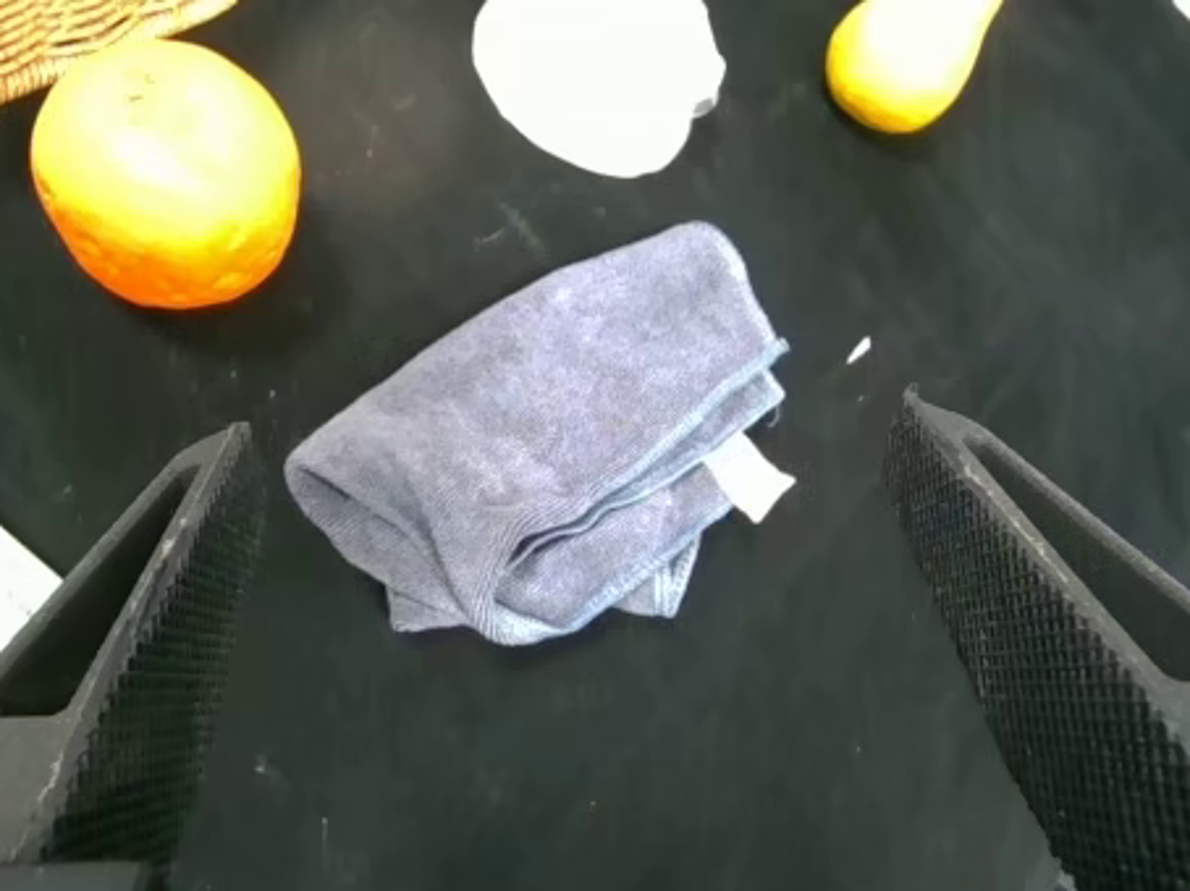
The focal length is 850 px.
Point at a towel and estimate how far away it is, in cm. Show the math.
Location: (549, 449)
Opposite edges: (477, 317), (673, 612)
Apparent size = sqrt((673 - 477)^2 + (612 - 317)^2) = 354 px
Real size ≈ 11.9 cm
Depth = focal length * real size / apparent size = 850 * 11.9 / 354 = 28.6 cm
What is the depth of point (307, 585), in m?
0.256
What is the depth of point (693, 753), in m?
0.287
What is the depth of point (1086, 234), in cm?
47.6
